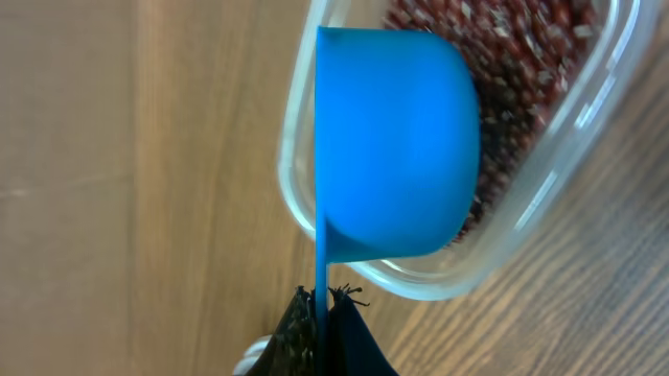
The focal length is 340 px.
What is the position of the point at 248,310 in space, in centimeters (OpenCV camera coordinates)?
(-8.7, 13.0, 35.4)

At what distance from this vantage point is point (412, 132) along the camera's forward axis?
8.6 centimetres

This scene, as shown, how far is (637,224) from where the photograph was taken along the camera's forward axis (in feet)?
0.535

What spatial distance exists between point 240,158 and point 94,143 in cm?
20.1

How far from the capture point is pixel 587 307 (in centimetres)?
18.3

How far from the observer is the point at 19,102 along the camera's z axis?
12.18 inches

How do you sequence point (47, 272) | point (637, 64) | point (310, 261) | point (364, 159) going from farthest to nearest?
point (47, 272) → point (310, 261) → point (637, 64) → point (364, 159)

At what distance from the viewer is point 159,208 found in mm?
405

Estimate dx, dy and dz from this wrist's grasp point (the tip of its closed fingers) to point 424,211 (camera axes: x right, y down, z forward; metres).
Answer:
(0.025, -0.028, -0.005)

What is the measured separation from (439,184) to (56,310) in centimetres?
55.3

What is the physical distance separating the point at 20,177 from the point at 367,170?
16.12 inches

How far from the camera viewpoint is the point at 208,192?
34.4 centimetres

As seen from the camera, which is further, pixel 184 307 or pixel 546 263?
pixel 184 307

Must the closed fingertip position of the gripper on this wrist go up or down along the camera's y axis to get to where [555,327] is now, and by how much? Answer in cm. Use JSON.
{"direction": "down", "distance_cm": 4.7}

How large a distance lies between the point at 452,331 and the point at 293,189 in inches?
5.92

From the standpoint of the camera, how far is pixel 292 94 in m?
0.258

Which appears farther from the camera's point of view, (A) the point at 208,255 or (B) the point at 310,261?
(A) the point at 208,255

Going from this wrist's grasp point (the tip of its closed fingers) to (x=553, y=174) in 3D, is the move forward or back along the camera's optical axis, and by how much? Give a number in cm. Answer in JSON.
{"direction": "forward", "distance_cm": 8.2}

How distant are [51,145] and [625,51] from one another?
46.4cm

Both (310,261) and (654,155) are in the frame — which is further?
(310,261)

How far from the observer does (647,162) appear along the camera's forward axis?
0.511 feet

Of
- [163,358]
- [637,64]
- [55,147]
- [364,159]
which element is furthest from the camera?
[163,358]

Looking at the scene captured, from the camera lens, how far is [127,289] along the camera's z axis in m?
0.517

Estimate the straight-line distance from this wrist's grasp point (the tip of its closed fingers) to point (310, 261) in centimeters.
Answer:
19.5

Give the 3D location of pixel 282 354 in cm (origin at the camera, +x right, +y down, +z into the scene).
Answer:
(-0.9, 3.0, 6.0)

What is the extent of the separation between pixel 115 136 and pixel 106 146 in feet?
0.052

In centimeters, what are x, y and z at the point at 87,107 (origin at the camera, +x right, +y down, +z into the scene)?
(-25.8, -8.4, 35.5)
